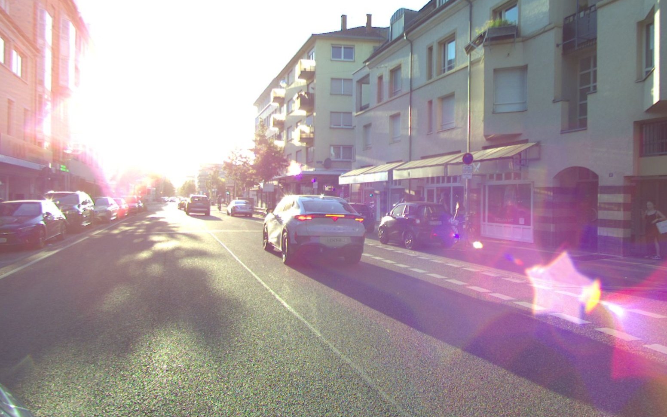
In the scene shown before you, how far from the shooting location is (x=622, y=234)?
39.5 ft

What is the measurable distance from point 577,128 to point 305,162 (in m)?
30.0

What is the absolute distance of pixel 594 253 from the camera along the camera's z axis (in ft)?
42.2

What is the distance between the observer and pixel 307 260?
880 centimetres

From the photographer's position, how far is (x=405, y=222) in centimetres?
1420

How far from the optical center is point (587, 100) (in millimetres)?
14700

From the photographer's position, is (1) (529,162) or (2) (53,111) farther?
(2) (53,111)

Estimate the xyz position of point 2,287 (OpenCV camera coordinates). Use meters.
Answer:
(-5.68, 1.31, 7.67)

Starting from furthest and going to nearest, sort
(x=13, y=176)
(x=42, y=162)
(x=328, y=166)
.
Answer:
1. (x=328, y=166)
2. (x=42, y=162)
3. (x=13, y=176)

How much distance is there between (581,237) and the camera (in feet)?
49.3

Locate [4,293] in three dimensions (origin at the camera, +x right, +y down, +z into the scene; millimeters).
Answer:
(-5297, 1328, 7209)

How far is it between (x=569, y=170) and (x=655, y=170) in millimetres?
2809

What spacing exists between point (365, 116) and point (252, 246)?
1728 cm

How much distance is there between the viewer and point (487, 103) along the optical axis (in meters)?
16.0

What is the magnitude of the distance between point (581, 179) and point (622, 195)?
10.0 feet

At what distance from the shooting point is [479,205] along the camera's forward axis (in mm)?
18041

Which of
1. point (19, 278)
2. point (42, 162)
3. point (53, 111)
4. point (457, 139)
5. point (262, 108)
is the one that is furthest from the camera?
point (262, 108)

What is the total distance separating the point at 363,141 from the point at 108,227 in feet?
53.4

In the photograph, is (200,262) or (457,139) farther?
(457,139)

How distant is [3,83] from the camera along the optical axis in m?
21.9

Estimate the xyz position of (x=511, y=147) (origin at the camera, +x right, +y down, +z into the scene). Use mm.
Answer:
(6821, -2278, 16041)

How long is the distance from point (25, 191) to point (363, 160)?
20492 mm

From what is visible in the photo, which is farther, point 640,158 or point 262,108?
point 262,108
